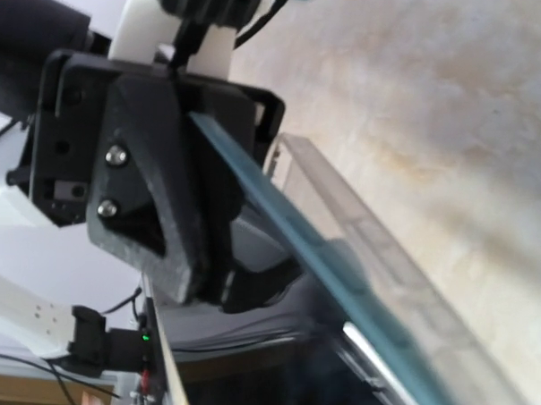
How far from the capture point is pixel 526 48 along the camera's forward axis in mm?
162

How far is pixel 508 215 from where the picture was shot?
0.526 ft

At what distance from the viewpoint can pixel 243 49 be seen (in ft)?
1.658

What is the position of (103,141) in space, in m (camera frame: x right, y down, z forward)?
(-0.059, -0.021, 0.154)

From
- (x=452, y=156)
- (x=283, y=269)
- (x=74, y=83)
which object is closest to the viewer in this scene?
(x=283, y=269)

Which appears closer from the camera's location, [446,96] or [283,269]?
[283,269]

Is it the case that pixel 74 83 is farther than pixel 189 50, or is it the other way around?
pixel 189 50

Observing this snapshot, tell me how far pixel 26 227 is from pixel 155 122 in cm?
70.8

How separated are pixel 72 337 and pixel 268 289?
1.840 ft

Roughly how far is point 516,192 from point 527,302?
41mm

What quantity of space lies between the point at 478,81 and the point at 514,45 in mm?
22

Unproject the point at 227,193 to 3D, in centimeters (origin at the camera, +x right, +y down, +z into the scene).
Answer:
(-1.1, -0.2, 11.5)

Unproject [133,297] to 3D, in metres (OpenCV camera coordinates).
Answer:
(-0.228, 0.159, 0.737)

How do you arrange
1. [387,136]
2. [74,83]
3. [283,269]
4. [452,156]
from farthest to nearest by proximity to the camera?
[387,136] → [452,156] → [74,83] → [283,269]

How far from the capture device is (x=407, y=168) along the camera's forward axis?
0.219 metres

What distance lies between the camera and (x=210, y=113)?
0.151 metres

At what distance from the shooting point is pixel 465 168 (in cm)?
18.4

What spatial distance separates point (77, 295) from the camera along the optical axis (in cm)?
82.0

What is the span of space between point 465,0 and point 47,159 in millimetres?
199

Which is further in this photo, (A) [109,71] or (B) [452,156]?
(B) [452,156]

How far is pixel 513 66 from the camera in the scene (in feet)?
0.549

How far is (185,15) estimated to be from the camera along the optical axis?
0.144 meters
